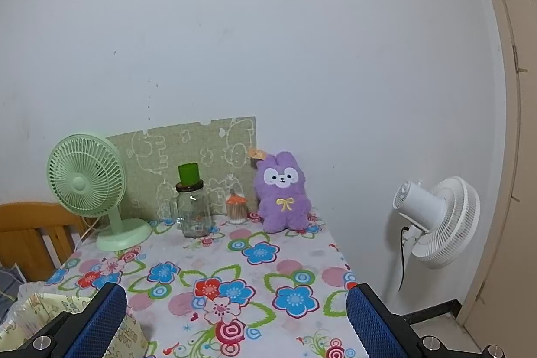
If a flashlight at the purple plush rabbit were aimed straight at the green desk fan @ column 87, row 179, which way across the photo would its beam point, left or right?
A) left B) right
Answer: A
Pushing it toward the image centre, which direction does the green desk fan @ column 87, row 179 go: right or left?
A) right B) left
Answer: A
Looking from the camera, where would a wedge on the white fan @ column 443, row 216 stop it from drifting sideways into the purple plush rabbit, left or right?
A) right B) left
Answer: B
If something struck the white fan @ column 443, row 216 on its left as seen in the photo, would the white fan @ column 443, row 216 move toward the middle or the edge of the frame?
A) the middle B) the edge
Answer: B
